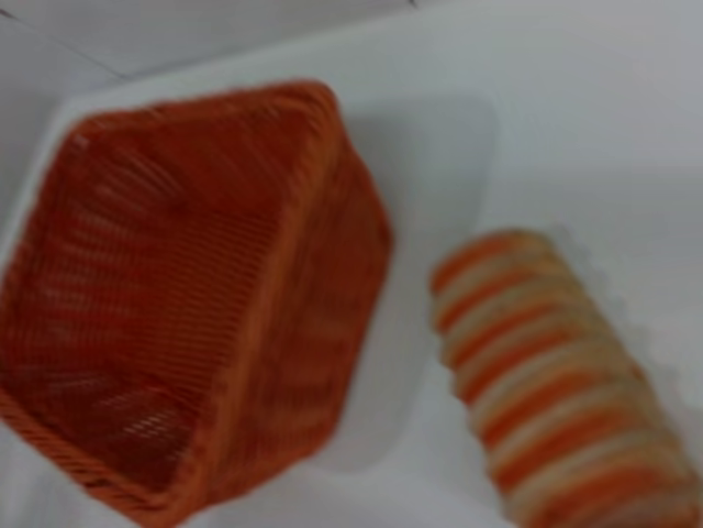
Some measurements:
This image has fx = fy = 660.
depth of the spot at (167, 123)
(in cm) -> 42.8 centimetres
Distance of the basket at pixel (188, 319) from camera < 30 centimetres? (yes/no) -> No
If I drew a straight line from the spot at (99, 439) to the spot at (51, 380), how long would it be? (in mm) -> 93 millimetres
